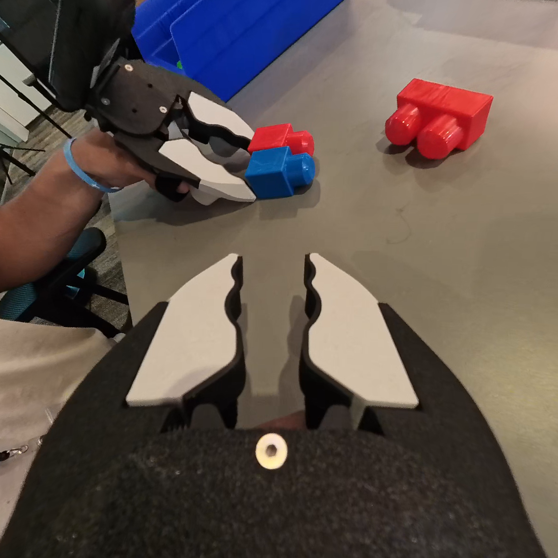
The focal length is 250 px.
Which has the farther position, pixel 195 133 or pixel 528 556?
pixel 195 133

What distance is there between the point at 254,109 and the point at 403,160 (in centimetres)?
22.1

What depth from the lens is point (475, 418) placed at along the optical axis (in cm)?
6.0

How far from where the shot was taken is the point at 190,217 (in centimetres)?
28.4

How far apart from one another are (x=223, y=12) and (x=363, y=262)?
345 millimetres

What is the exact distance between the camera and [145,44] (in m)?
0.414

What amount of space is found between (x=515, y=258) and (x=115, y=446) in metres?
0.210

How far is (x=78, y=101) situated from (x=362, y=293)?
0.264 meters

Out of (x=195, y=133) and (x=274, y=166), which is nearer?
(x=274, y=166)

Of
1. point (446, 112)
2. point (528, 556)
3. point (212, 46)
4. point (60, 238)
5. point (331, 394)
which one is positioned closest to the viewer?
point (528, 556)

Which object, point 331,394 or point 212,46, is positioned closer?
point 331,394

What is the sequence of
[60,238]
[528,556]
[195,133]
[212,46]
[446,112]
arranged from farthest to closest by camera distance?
[60,238] → [212,46] → [195,133] → [446,112] → [528,556]

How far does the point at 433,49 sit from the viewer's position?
0.852ft

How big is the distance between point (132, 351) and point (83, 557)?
4.3 cm

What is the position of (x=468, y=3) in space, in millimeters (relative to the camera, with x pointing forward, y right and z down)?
(270, 201, -293)

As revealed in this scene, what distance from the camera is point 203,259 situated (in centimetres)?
24.8

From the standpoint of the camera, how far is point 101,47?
15.9 centimetres

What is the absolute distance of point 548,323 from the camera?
0.451 ft

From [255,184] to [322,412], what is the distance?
0.194 metres

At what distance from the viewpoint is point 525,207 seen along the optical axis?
6.52 inches

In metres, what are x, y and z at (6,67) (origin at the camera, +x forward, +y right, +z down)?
(3.239, -3.582, -2.780)

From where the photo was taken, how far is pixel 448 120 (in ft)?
0.597

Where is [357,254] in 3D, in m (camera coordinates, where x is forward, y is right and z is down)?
(0.193, 0.060, -0.018)
